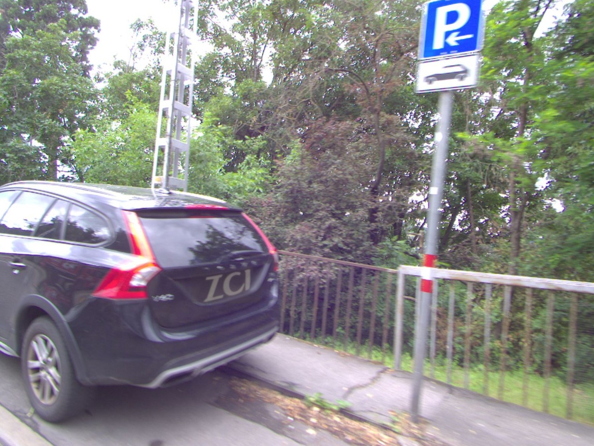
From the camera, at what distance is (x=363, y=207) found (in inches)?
327

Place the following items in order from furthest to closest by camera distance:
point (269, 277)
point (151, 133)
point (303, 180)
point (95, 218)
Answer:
point (151, 133), point (303, 180), point (269, 277), point (95, 218)

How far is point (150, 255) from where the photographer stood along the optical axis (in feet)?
7.70

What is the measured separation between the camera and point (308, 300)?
25.3 feet

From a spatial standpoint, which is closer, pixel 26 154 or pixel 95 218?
pixel 95 218

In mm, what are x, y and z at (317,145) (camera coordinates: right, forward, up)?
(408, 7657, 1479)

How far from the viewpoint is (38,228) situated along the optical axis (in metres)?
2.80

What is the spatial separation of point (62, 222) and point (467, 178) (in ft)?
48.0

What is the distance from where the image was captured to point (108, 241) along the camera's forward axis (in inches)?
94.0

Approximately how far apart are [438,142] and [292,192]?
5.08m

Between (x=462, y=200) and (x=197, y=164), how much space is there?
1232cm

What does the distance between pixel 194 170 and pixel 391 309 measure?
16.0 feet

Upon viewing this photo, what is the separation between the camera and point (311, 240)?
650 centimetres

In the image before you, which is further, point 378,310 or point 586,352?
point 378,310

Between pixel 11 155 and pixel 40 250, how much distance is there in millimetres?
13605

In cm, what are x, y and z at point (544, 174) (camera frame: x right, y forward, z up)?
(360, 558, 67)

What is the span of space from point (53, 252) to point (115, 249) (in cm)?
64

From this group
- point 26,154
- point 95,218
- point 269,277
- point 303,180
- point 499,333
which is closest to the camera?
point 95,218

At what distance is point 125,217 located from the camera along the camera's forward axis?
8.12 feet

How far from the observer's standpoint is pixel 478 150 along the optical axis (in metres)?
4.84

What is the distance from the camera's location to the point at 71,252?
7.90 ft

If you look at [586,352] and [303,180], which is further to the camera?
[303,180]

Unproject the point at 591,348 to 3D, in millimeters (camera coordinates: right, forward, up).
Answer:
(4434, 5702, -1822)
